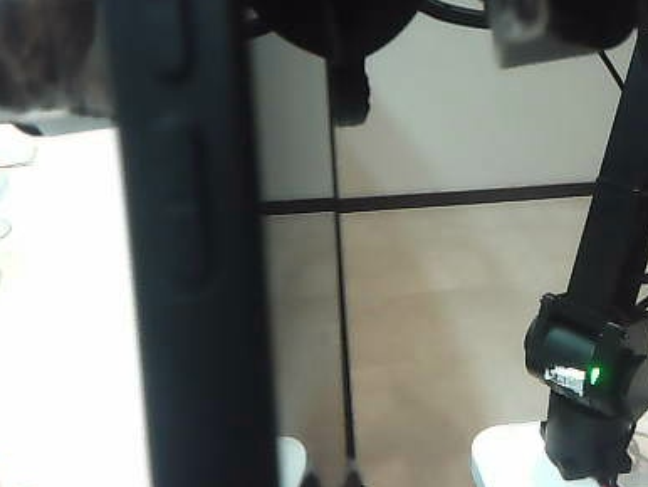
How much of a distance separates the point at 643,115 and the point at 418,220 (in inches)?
81.64

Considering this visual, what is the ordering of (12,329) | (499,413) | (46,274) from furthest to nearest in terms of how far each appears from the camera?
(499,413), (46,274), (12,329)

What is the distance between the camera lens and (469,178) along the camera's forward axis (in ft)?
8.472

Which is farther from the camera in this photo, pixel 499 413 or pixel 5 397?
pixel 499 413

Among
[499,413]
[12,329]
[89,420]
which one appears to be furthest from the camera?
[499,413]

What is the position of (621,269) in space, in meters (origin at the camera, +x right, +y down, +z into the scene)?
(0.193, 0.017, 0.486)

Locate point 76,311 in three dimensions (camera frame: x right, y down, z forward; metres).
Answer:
(-0.243, 0.066, 0.777)

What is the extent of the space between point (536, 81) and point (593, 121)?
0.265 metres

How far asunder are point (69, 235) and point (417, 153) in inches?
68.43

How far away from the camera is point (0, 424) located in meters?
0.640

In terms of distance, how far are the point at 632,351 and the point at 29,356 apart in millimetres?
516

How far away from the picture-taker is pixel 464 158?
8.326 feet

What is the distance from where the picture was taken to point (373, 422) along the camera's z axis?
169.4cm

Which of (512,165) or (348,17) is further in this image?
(512,165)

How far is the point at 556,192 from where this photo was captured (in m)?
2.629

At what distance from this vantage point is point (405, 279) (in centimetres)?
220.7

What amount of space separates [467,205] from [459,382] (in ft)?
3.099

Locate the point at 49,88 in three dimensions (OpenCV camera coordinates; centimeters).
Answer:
(-4.2, -2.4, 12.0)

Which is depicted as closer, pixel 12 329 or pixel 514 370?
pixel 12 329

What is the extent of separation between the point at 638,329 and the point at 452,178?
2.107 m

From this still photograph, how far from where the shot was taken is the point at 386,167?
2530 mm

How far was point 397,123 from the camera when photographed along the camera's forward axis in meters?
2.452

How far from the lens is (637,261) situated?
0.486 m
